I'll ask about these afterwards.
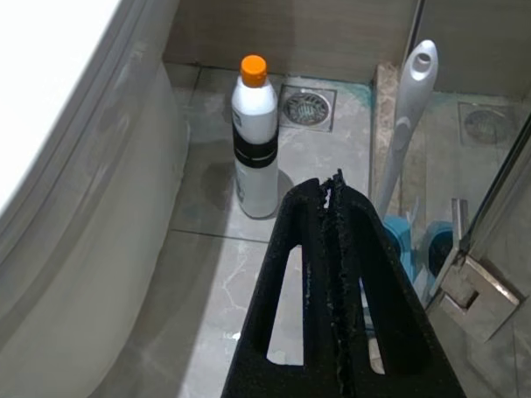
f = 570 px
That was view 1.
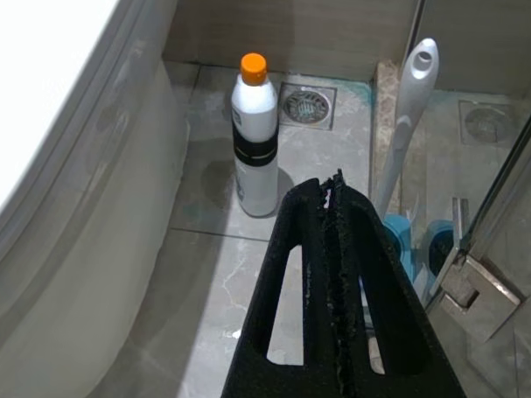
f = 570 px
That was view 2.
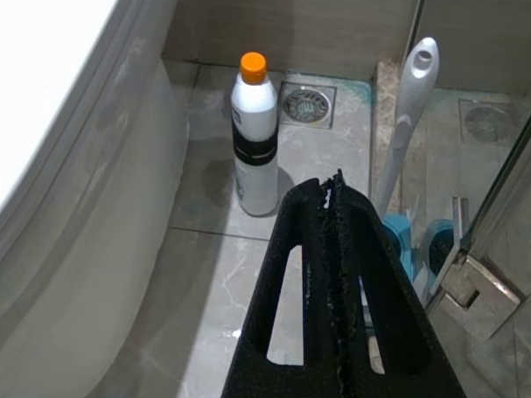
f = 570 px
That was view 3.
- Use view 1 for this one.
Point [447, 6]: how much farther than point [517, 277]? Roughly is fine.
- 36 centimetres.
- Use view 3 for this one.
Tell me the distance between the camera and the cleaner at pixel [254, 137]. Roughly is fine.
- 75 centimetres.
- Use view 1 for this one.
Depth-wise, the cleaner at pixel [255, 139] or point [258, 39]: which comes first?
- The cleaner at pixel [255, 139].
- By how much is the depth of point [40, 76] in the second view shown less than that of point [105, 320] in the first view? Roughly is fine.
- 30 centimetres.
